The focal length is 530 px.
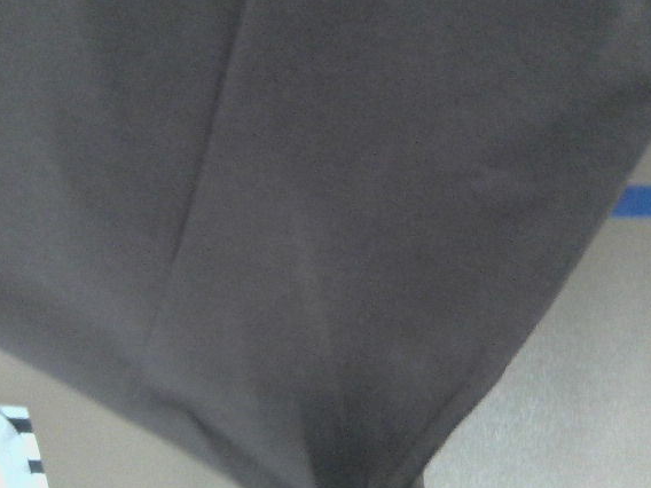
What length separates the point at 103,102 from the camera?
0.17 m

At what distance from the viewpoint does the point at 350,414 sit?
17.3 centimetres

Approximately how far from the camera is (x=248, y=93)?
0.16 m

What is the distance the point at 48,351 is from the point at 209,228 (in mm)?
77

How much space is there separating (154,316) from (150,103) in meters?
0.07

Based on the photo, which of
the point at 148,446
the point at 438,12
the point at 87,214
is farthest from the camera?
the point at 148,446

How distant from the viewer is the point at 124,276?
17.8 centimetres

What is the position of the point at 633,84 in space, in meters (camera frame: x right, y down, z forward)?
(0.086, -0.045, 0.149)

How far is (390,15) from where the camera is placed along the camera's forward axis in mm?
152

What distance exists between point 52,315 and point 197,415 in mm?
62

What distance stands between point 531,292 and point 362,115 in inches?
2.98

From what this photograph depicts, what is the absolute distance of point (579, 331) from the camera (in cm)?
17.2

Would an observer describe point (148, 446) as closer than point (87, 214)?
No

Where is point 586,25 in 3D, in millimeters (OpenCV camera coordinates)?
(72, -60, 146)

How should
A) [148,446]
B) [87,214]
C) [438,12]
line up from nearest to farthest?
[438,12] < [87,214] < [148,446]

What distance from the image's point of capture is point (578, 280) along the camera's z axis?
6.54 inches

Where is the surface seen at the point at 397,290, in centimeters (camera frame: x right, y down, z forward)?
(2.3, 1.5, 16.6)

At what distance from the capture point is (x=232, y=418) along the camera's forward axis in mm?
181

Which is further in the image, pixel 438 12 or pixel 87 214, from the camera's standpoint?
pixel 87 214

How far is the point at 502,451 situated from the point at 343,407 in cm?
6.2

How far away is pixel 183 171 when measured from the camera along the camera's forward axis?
17.0 cm

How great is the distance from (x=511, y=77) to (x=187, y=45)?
0.10 meters
